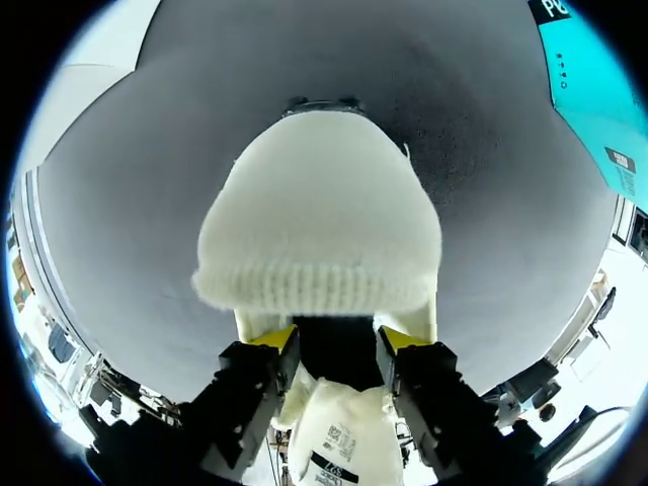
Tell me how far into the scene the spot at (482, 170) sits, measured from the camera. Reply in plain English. From the viewpoint of this photo, the spot at (482, 170) is 0.133 meters away.
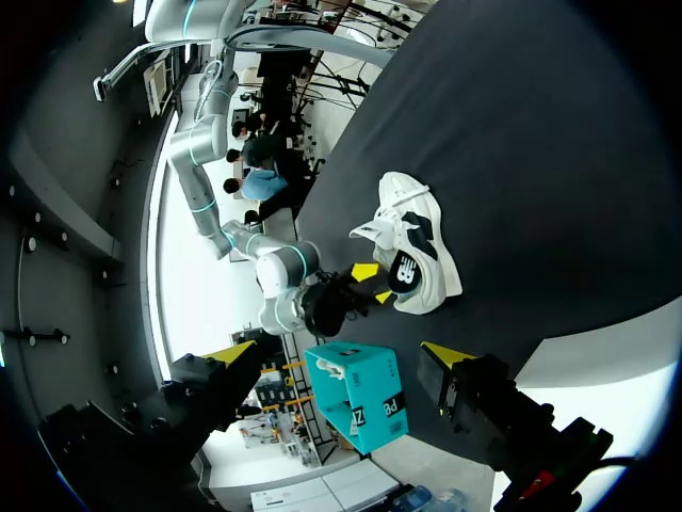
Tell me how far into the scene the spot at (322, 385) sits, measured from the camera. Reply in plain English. From the viewpoint of this photo, the spot at (322, 385) is 0.832 meters away.
